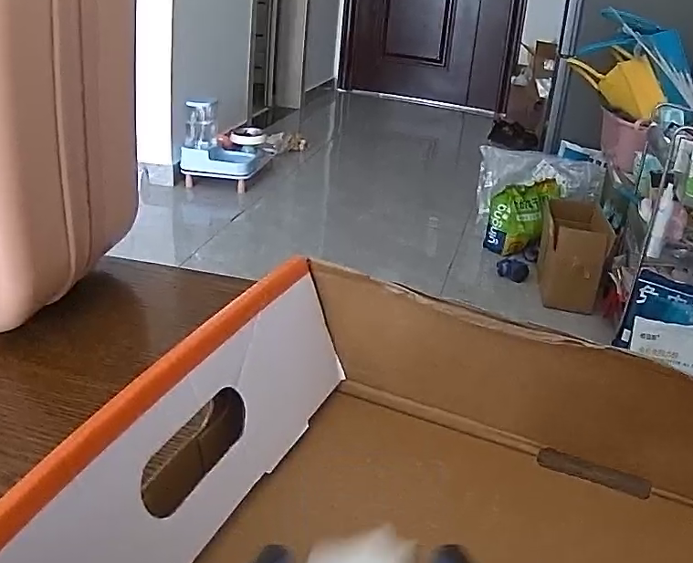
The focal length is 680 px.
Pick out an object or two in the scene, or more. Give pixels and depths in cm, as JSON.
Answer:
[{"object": "orange-rimmed cardboard box", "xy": [596, 488], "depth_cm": 29.3}]

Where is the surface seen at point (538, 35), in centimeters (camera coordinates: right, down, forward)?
(119.8, -161.5, 407.5)

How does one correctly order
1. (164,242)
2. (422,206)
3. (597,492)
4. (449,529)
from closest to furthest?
1. (449,529)
2. (597,492)
3. (164,242)
4. (422,206)

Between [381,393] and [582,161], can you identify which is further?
[582,161]

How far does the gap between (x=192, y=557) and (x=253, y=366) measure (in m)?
0.08

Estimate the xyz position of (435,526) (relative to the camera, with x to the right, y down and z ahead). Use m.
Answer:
(0.037, 0.101, 0.268)

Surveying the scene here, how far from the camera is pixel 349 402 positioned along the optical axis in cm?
33.6

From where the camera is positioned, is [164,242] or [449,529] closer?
[449,529]

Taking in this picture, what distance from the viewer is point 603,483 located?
11.63 inches

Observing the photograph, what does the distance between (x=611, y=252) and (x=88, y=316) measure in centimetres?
192.0

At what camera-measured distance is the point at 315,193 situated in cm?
279.8

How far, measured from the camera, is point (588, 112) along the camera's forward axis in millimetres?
2569

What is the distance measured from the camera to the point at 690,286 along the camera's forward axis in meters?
1.67

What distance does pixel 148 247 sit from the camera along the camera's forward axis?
2264 mm

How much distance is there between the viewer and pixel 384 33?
4345 millimetres

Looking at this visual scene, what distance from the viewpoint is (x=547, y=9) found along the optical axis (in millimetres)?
3993

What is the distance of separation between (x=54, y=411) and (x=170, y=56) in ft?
8.05

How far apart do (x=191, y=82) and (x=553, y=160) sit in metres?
1.48
